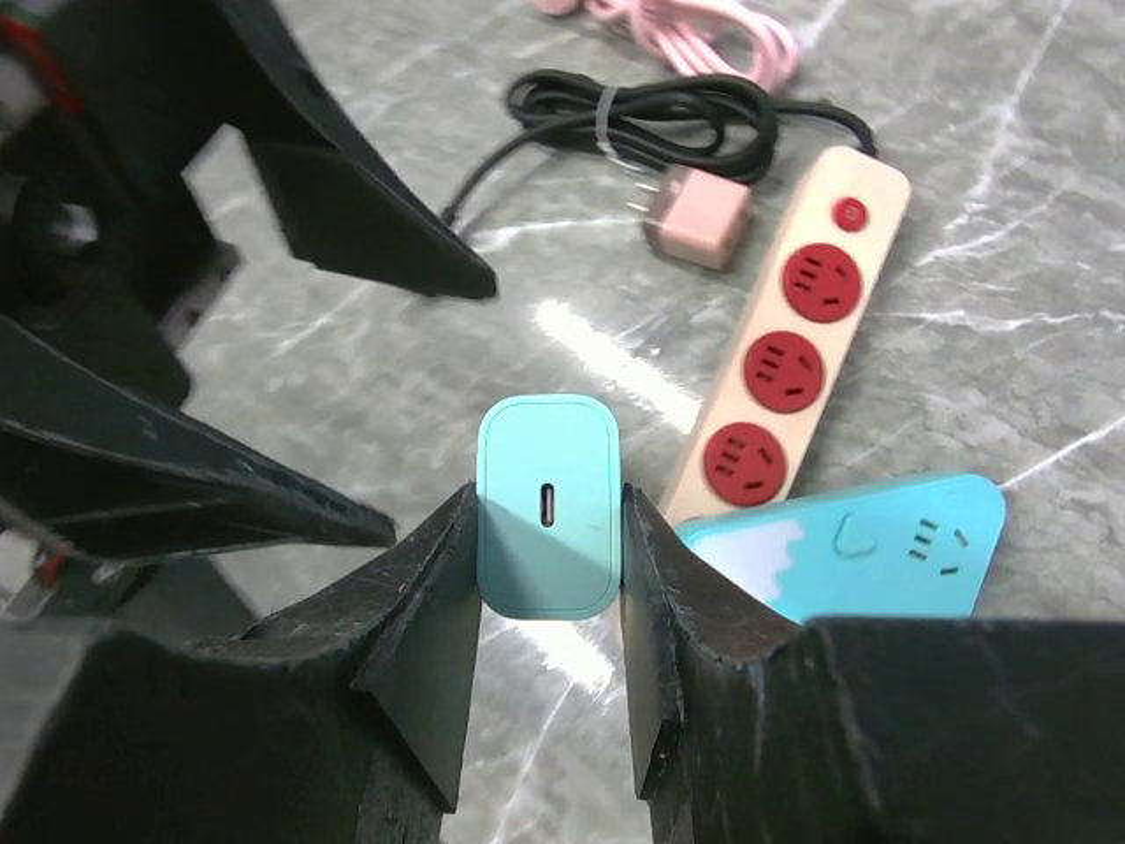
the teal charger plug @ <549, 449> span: 0.042 m
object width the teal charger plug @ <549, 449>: 0.027 m
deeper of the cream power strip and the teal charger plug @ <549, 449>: the cream power strip
